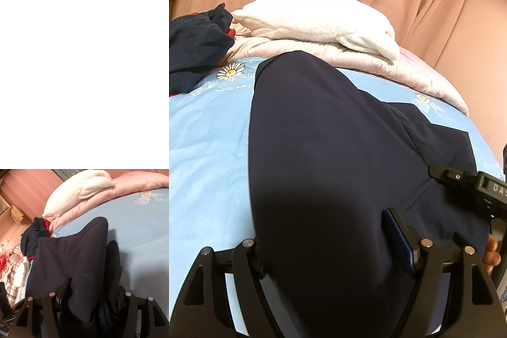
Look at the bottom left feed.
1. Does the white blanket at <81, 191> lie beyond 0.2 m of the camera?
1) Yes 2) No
1) Yes
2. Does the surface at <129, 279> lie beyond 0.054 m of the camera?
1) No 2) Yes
2) Yes
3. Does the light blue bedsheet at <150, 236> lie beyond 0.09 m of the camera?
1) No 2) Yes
2) Yes
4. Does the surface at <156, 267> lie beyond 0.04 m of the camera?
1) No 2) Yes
2) Yes
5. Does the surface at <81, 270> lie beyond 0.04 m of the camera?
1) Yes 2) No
1) Yes
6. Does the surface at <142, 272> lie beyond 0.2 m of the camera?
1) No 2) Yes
1) No
